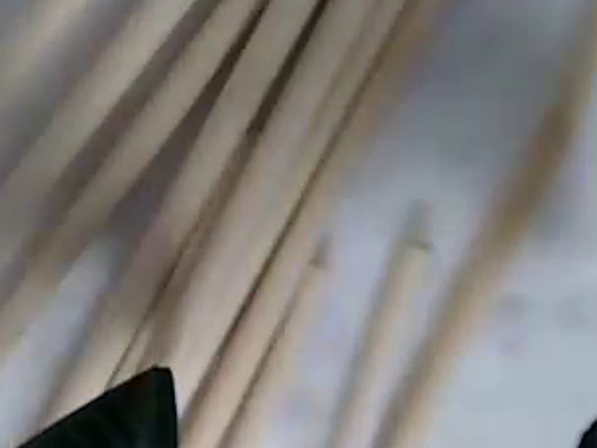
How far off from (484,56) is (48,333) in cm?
7.8

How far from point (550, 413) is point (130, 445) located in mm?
73

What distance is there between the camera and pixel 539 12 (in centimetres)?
13.5

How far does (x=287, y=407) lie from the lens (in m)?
0.143

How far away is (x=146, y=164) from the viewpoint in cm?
13.1

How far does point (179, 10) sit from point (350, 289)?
0.049 meters

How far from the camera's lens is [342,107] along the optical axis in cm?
13.4

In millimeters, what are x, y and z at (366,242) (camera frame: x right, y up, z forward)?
(11, -3, 139)

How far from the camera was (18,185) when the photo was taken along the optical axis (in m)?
0.129

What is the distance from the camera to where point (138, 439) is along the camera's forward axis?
115 millimetres

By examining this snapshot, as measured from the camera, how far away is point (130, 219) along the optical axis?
0.436ft

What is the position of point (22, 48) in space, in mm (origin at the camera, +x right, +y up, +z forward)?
(-39, 25, 125)

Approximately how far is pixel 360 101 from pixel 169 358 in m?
0.049

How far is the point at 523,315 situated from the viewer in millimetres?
145

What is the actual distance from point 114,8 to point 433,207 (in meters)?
0.056

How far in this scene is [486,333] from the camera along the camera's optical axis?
0.145 metres

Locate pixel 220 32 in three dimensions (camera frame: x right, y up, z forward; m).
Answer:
(-0.011, 0.027, 0.129)

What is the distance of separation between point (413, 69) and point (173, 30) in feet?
0.117
